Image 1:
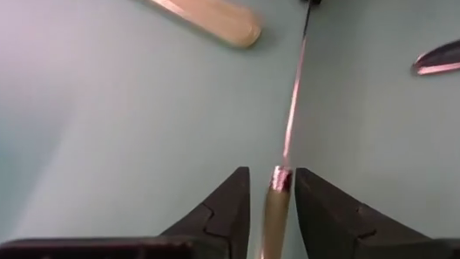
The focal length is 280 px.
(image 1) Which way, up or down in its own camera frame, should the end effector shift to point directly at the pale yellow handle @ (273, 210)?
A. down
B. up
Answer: A.
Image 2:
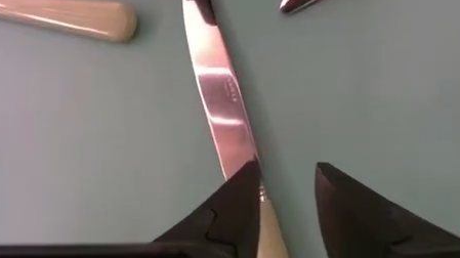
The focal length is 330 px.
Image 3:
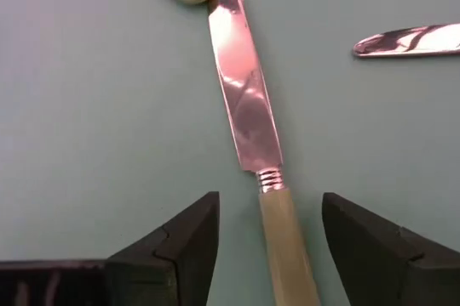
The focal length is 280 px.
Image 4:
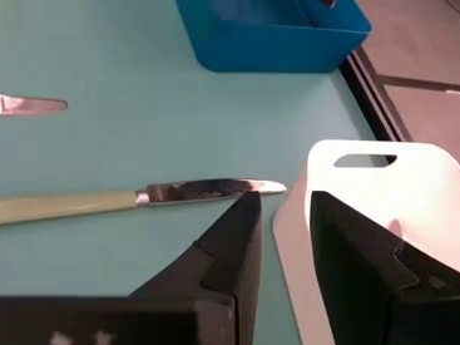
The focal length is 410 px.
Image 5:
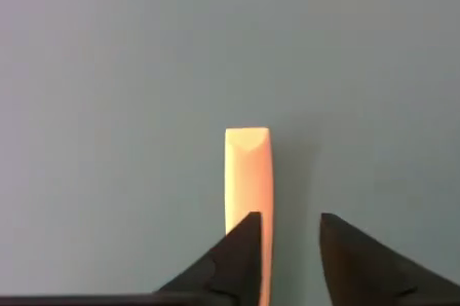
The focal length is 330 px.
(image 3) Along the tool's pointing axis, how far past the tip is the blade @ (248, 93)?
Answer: 2 cm
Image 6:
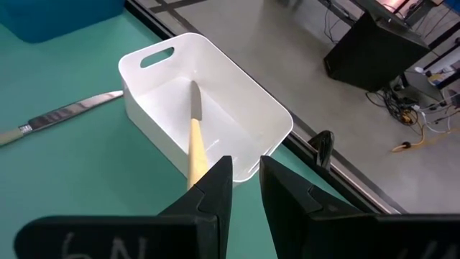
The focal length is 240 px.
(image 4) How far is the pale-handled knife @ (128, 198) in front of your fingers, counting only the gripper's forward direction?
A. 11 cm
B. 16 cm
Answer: B.
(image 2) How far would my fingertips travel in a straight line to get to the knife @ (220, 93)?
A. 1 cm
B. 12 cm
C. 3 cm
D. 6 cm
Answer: D.
